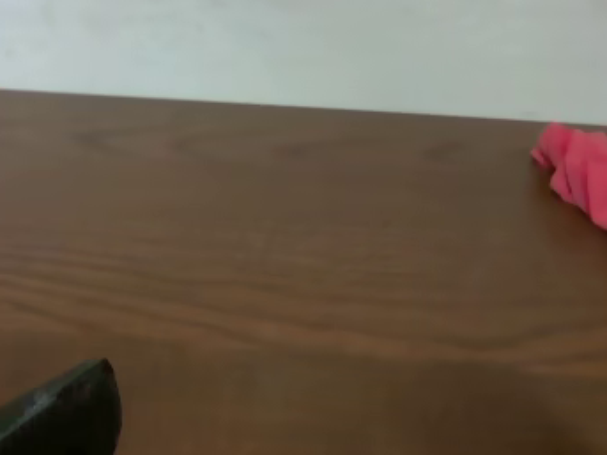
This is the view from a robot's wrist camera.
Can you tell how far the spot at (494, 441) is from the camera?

27.4 centimeters.

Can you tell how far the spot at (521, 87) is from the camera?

56.0 centimeters.

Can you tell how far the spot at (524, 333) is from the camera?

33.0 centimeters.

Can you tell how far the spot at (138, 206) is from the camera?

47.4 centimeters.

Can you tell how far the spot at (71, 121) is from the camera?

61.4 centimeters.

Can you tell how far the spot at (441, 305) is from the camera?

35.5 centimeters.

